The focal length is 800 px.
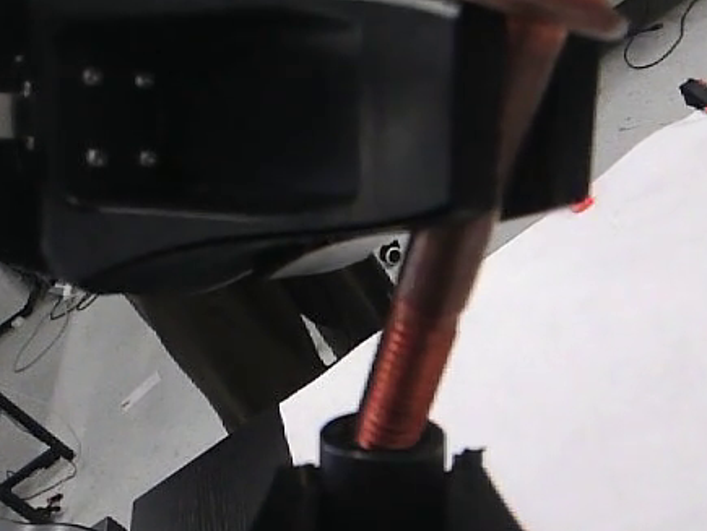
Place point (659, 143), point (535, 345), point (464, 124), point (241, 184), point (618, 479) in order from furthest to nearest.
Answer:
point (659, 143) → point (535, 345) → point (618, 479) → point (241, 184) → point (464, 124)

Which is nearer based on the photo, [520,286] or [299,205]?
[299,205]

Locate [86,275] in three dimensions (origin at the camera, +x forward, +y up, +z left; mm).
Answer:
(120, -1, 39)

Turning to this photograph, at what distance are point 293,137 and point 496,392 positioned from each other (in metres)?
0.467

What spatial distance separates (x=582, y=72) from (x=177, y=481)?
65.9 cm

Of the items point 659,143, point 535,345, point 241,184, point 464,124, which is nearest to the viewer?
point 464,124

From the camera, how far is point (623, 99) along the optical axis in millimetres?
2352

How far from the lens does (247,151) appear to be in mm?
103

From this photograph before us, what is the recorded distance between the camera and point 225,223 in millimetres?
107

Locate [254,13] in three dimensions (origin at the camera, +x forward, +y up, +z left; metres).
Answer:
(0.096, 0.030, 0.012)

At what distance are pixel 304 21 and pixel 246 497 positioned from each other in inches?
22.53

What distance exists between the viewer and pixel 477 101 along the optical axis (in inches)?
3.27

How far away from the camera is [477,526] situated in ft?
0.310

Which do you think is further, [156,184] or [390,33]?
[156,184]

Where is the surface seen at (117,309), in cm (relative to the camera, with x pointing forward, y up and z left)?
(349.1, -19.1, 102.0)

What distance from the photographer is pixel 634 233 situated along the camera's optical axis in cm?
57.8

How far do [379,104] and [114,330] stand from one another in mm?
3381

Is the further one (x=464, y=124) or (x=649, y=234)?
(x=649, y=234)

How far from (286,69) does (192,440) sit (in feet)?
7.548

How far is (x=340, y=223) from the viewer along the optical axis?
9.8 cm

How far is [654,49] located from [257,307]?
1814 mm

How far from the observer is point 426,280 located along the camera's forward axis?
9.5 cm

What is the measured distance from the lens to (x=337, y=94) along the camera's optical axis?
0.093m
